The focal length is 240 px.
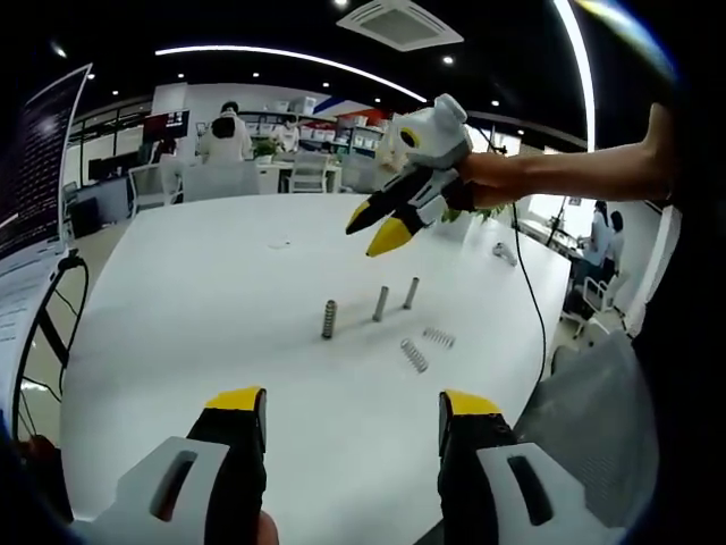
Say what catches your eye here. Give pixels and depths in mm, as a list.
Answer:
- pins (381, 302): 358 mm
- springs (416, 357): 318 mm

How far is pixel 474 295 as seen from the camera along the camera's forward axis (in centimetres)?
50.9

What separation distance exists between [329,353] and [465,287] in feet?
1.264

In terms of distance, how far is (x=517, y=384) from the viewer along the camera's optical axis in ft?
0.936

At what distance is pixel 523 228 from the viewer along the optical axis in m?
2.786

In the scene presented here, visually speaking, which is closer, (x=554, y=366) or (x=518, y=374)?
(x=518, y=374)

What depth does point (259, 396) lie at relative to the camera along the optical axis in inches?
3.67

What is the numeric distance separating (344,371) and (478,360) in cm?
21.0

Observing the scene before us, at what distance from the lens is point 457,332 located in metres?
0.381

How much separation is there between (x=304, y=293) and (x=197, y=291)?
194 millimetres

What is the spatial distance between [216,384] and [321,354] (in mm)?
138

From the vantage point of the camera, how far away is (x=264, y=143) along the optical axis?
9.877 ft

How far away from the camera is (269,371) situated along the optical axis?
25.6 centimetres

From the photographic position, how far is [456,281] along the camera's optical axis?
556 mm

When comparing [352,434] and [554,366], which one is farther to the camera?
[554,366]

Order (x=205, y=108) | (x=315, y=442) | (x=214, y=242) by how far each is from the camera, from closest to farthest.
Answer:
(x=315, y=442), (x=214, y=242), (x=205, y=108)

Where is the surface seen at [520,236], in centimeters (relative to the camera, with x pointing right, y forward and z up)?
(120.6, 145.6, 34.1)

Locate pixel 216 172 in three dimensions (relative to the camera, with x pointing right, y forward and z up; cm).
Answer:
(-70.2, 95.5, 55.2)
